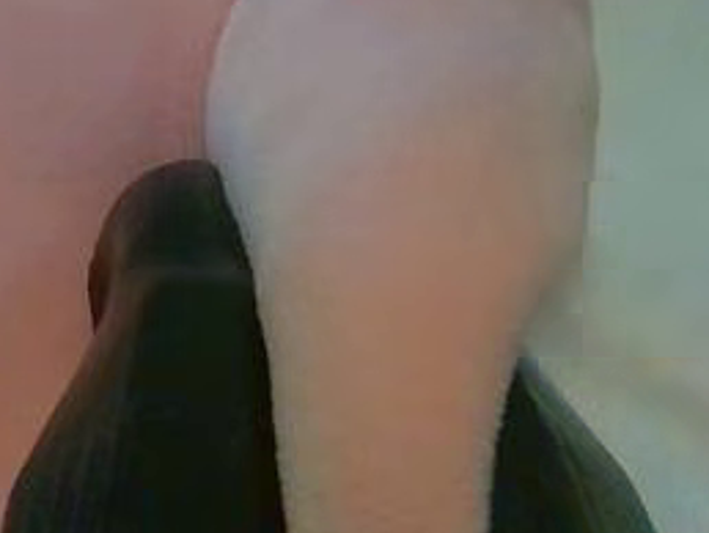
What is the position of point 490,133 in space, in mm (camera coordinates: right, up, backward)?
(9, 9, -78)

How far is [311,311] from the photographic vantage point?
2.62 inches

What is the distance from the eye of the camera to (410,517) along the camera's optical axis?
0.202ft

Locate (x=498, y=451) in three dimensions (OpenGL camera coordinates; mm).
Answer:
(8, -10, -65)

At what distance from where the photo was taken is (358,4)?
0.09 metres

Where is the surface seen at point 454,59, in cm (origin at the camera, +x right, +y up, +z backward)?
(0.7, 1.6, -8.5)

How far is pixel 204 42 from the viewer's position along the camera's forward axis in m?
0.11

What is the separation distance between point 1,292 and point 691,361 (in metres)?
0.34

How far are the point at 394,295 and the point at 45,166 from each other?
1.92 inches

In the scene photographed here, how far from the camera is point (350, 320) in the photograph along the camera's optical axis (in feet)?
0.22

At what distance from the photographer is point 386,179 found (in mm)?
72

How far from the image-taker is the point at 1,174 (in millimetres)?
102

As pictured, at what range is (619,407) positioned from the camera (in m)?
0.38

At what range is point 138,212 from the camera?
0.262 ft
